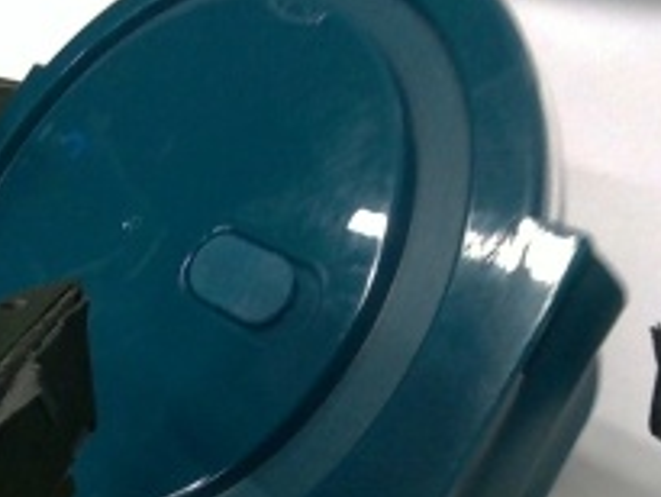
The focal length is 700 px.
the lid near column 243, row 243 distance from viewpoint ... 11.4 cm
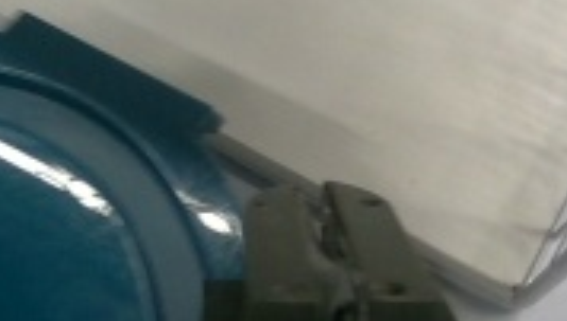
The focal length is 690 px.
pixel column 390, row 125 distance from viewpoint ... 19.2 cm
